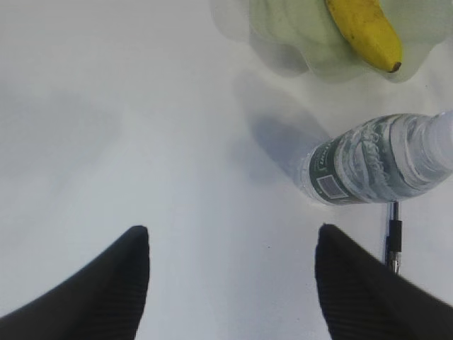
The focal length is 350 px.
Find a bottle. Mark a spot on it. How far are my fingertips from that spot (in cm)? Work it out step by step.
Where the fingertips would meet: at (232, 250), depth ≈ 12.0 cm
Bottle: at (392, 159), depth ≈ 21.3 cm
Forward = object depth − fingertip depth = 21.3 − 12.0 = 9.3 cm
Right of the fingertips ≈ 9.9 cm
Down from the fingertips ≈ -3.2 cm
Straight-line distance = √(forward² + right² + down²) = √(9.3² + 9.9² + (-3.2)²) = 14.0 cm
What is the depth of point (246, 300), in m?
0.31
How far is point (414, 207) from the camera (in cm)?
35.3
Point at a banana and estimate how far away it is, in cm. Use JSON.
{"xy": [361, 20], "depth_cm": 33.5}
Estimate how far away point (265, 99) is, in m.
0.35
